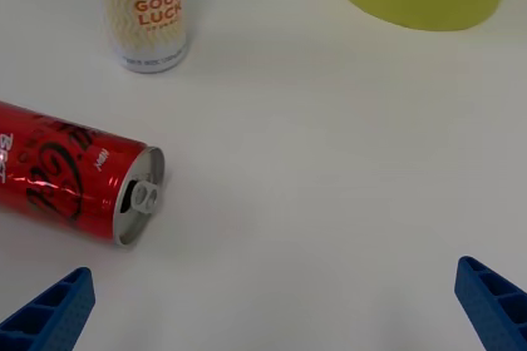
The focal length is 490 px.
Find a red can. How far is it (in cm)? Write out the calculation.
Position in the image: (89, 181)
Edge pixels: (47, 218), (74, 124)
Size in the image = √((74 - 47)² + (218 - 124)²) = 98 px
Real size ≈ 4.7 cm
Distance = focal length · real size / size in the image = 490 · 4.7 / 98 = 23.5 cm
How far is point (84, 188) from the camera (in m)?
0.226
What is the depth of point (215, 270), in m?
0.257
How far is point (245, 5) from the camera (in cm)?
41.1
